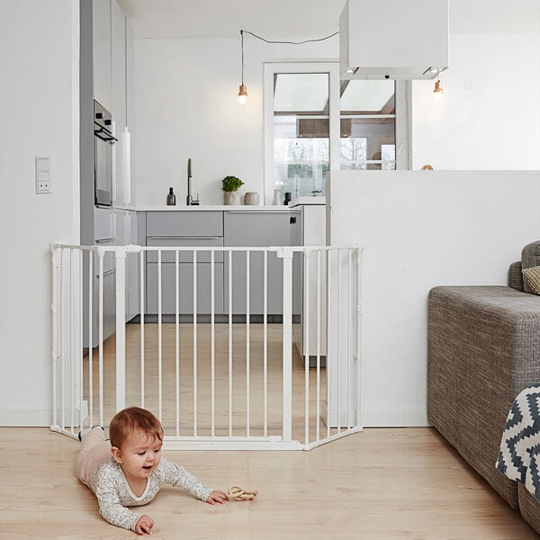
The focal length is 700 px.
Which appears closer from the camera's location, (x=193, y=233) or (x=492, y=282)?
(x=492, y=282)

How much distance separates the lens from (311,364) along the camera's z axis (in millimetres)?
4109

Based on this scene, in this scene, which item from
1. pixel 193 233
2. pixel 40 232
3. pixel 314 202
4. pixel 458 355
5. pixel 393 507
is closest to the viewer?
pixel 393 507

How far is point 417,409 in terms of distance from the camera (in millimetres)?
2896

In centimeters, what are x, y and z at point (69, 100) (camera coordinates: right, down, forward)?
(-84, -71, 291)

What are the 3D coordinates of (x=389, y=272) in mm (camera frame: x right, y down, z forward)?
(492, 9, 2871)

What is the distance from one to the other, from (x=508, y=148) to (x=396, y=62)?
3681mm

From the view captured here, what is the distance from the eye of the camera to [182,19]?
5.88 meters

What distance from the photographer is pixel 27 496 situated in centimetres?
213

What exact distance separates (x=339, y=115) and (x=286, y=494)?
4912mm

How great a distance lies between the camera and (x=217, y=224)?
5.88 metres

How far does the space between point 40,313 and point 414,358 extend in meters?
1.57

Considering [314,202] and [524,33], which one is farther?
[524,33]

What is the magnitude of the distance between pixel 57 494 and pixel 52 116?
5.11ft

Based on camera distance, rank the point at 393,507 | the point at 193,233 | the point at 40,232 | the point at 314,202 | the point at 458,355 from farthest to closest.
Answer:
the point at 193,233
the point at 314,202
the point at 40,232
the point at 458,355
the point at 393,507

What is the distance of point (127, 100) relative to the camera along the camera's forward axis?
5.81 meters

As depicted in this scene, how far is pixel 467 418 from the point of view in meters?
2.32

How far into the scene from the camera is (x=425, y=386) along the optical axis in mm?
2895

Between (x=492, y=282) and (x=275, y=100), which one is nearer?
(x=492, y=282)

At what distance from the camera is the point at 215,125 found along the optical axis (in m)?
6.49

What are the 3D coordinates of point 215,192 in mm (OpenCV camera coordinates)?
(-509, -728, 6504)

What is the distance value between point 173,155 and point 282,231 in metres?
1.39

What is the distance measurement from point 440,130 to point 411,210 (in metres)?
3.97
